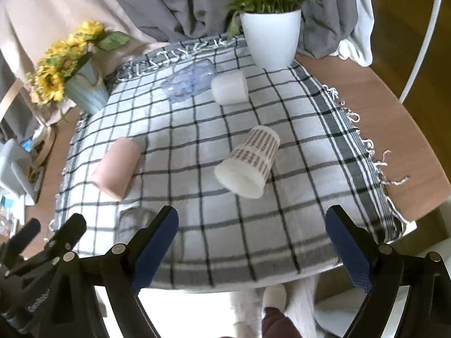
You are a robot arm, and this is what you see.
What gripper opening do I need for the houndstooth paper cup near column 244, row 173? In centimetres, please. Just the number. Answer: 5.8
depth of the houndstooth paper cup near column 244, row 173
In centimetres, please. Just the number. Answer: 24.5
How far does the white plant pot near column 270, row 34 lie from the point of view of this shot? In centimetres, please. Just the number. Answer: 37.1
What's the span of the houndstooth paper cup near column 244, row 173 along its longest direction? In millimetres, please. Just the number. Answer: 106
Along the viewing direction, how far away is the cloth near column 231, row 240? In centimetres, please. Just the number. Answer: 26.0
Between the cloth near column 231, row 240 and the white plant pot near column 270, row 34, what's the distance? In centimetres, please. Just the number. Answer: 39.7
